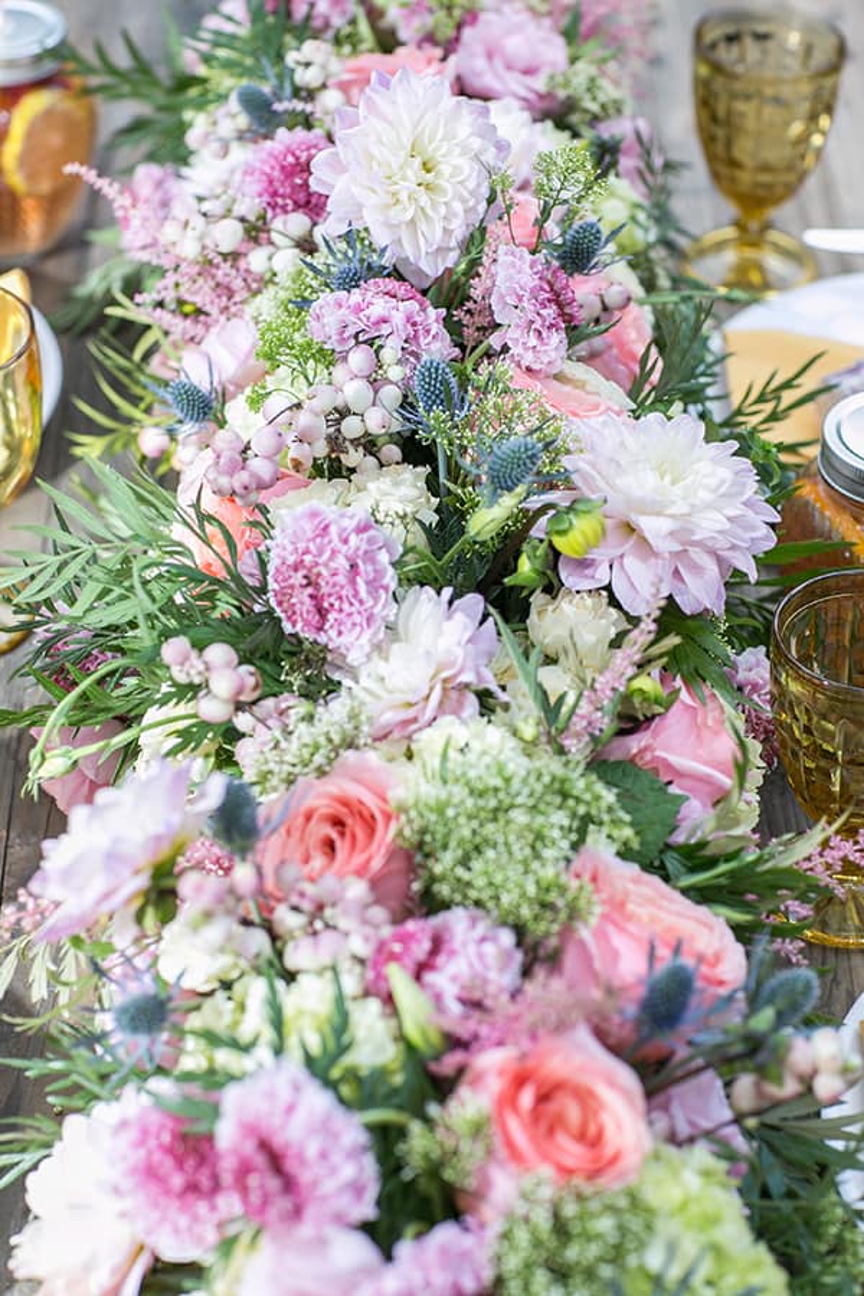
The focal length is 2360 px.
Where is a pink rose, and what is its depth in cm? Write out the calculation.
Position in the image: (558, 1116)
Endpoints: (491, 1125), (644, 1102)
Span in the image = sqrt((644 - 491)^2 + (1125 - 1102)^2) = 155 px
Real span: about 6.0 cm
Depth = focal length * real span / span in the image = 2360 * 6.0 / 155 = 91.4 cm
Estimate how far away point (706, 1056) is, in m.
0.964
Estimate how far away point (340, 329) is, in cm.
121.9
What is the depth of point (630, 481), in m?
1.138
